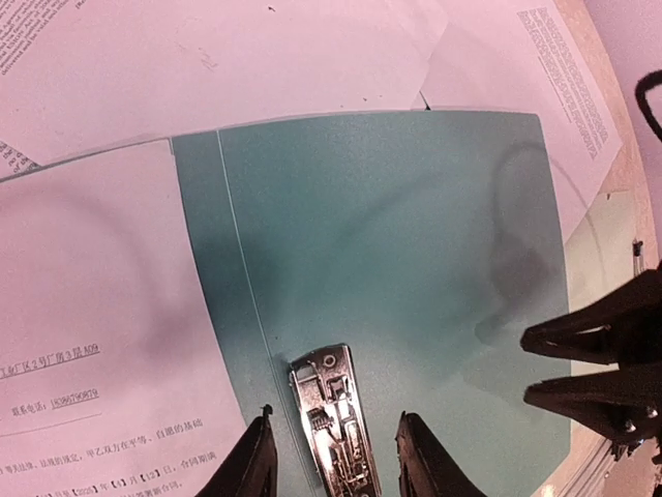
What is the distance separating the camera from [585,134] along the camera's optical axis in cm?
29.0

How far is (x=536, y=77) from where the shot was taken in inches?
10.12

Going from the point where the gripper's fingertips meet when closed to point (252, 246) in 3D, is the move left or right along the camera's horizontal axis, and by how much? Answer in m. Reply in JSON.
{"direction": "left", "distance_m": 0.034}

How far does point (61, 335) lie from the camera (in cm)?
11.5

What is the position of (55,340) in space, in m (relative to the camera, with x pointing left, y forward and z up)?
(0.110, 0.113, -0.036)

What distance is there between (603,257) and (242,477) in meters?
0.365

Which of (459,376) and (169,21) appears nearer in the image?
(169,21)

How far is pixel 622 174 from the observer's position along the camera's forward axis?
332 mm

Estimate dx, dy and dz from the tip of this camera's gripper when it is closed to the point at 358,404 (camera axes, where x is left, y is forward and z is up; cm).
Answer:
(-1.2, 7.4, -2.5)

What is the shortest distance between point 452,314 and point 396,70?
14.1cm

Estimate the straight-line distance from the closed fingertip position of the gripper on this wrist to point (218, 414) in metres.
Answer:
0.071

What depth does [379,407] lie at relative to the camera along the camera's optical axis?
0.571ft

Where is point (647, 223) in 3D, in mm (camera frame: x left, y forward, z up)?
(-436, 373, 36)

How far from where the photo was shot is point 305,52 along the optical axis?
0.542 ft

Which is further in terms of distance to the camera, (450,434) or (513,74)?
(513,74)

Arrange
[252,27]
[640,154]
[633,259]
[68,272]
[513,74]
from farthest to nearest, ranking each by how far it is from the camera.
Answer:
[640,154]
[633,259]
[513,74]
[252,27]
[68,272]

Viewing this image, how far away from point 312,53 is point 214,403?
171mm

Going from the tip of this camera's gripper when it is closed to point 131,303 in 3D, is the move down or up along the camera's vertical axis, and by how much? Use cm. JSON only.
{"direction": "up", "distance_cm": 2.9}

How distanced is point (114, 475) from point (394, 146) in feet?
0.685

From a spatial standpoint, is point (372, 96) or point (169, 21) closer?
point (169, 21)

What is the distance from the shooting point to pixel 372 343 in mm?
174

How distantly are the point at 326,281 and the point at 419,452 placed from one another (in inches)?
3.97

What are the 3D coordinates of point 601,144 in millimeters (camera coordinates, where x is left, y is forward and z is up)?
(-290, 308, 113)

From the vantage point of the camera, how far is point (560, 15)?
12.04 inches

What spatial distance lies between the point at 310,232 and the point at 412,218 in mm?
57

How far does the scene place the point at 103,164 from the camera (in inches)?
4.90

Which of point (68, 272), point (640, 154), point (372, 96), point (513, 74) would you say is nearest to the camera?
point (68, 272)
